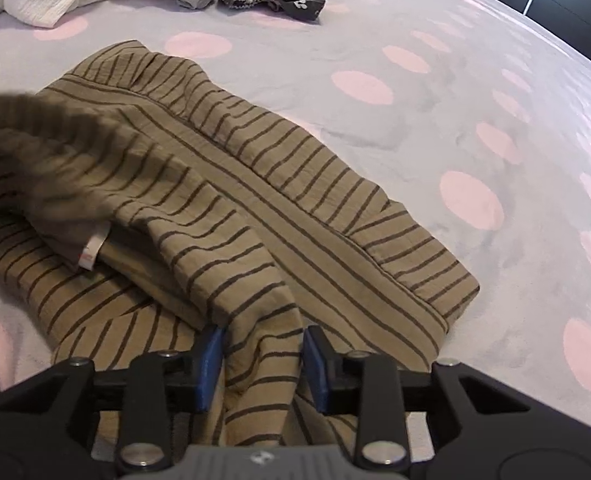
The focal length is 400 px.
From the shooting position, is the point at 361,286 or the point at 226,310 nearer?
the point at 226,310

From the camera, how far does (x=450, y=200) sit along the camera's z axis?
340 mm

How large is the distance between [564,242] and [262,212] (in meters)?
0.317

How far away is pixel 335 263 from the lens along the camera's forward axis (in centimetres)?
21.0

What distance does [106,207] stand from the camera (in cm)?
16.3

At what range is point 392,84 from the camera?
1.477 feet

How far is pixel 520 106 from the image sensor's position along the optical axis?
0.532 m

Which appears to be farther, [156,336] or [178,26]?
[178,26]

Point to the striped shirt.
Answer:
(216,196)

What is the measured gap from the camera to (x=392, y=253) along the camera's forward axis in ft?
0.738

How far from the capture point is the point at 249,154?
249 millimetres

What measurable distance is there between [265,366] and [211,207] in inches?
2.85

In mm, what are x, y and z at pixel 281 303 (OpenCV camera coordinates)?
(-5, 23, 149)

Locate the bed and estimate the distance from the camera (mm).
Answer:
(436, 49), 579 mm

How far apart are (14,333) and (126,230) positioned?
108 millimetres

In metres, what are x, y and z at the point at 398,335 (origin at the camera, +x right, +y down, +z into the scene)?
(0.046, 0.042, 0.176)

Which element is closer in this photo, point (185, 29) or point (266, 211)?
point (266, 211)

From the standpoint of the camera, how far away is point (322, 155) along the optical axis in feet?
0.869

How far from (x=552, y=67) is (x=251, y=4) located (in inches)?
29.34
